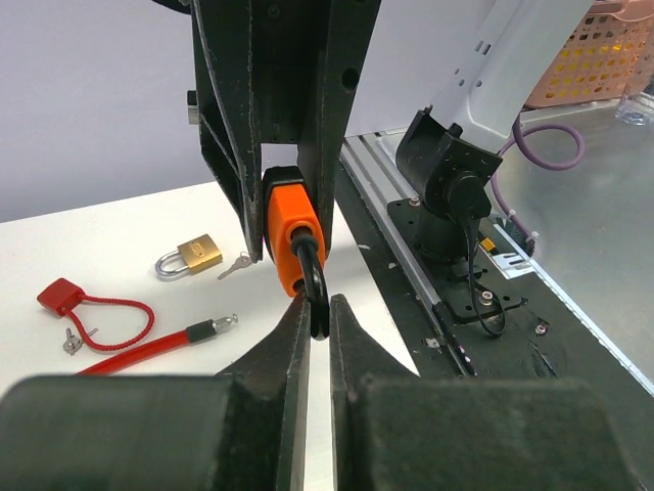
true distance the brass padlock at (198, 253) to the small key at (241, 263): 2.0 in
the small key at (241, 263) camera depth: 18.1 in
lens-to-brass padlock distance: 18.1 in
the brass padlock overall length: 2.8 in
